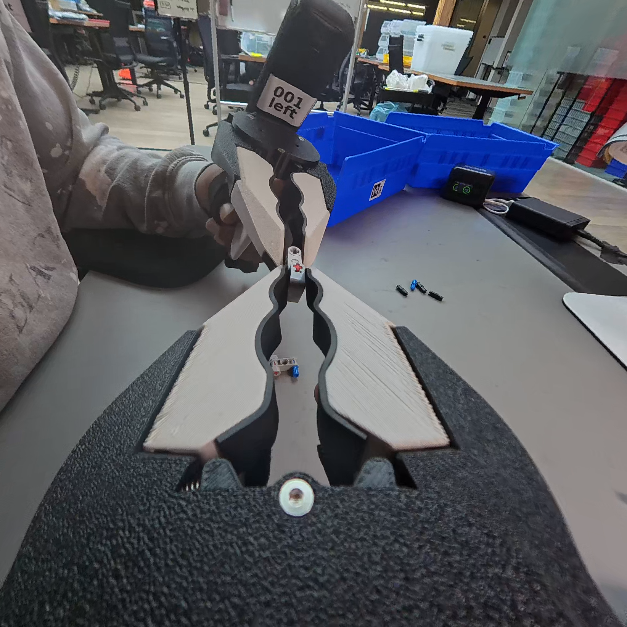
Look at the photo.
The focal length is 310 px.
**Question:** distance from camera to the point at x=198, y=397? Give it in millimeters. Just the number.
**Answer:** 73

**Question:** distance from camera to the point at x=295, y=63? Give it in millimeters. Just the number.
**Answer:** 202

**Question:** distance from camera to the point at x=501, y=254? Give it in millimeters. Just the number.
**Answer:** 455

